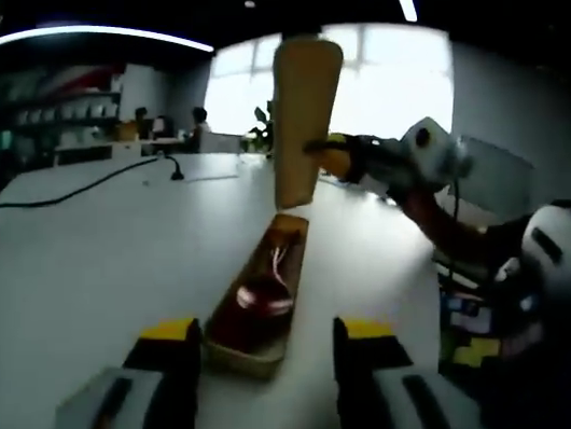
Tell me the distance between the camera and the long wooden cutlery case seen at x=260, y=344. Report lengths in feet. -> 0.3 feet.
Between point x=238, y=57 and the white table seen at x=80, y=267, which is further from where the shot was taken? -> Point x=238, y=57.
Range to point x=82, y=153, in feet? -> 7.4 feet.
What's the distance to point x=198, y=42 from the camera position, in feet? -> 9.9 feet.
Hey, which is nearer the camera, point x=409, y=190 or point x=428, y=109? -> Point x=409, y=190.
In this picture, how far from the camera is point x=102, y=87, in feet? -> 9.9 feet.
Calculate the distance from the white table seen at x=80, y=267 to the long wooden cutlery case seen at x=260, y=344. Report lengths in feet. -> 0.6 feet.
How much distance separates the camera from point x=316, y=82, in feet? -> 0.5 feet.
